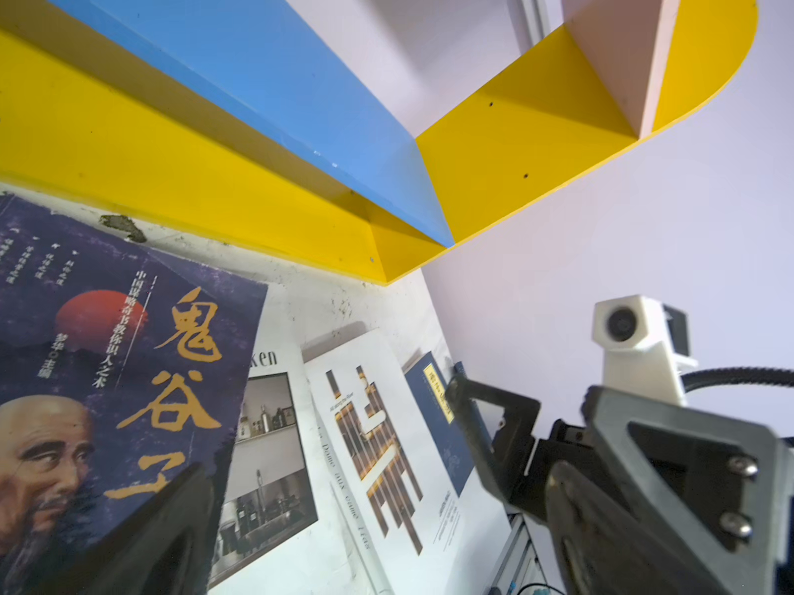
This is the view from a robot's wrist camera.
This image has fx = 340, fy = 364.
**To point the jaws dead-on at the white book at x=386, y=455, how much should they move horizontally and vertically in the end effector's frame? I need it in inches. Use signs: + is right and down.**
(0.2, 10.5)

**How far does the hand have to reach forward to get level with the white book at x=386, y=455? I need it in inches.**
8.8

